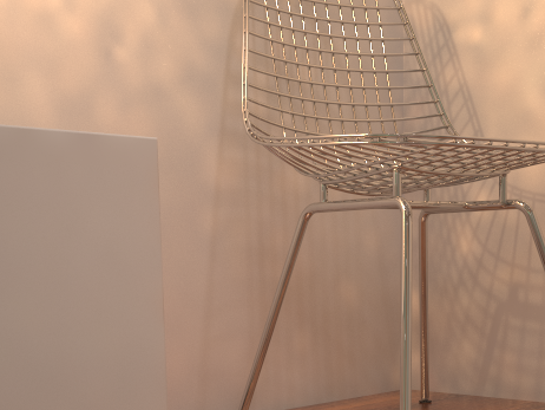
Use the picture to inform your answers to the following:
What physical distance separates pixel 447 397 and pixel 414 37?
719 mm

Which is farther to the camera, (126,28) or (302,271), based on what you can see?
(302,271)

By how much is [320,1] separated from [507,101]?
17.0 inches

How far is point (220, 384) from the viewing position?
1.90m

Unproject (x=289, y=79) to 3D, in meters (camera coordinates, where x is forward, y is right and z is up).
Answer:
(1.91, 0.03, 0.22)

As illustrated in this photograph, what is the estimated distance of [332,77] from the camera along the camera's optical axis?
2154 mm

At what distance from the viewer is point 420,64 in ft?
6.80

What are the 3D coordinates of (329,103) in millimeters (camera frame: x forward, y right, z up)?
(1958, 105, 180)

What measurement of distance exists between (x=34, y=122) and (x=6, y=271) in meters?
0.60

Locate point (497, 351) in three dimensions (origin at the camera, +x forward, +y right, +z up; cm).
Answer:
(212, 46, -30)

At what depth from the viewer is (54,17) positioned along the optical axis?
171 cm

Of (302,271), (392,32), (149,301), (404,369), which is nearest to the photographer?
(149,301)

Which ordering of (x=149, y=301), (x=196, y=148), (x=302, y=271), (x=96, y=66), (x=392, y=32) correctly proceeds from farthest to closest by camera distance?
1. (x=392, y=32)
2. (x=302, y=271)
3. (x=196, y=148)
4. (x=96, y=66)
5. (x=149, y=301)

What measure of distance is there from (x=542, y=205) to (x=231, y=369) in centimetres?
69

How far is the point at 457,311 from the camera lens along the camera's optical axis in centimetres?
219

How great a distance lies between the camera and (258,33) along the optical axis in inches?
79.4

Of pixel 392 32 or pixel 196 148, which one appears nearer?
pixel 196 148

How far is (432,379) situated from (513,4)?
779 millimetres

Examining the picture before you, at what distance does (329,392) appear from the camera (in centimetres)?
211

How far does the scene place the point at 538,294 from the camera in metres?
2.05

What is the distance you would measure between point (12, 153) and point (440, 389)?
1342 mm

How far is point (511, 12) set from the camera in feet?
6.98
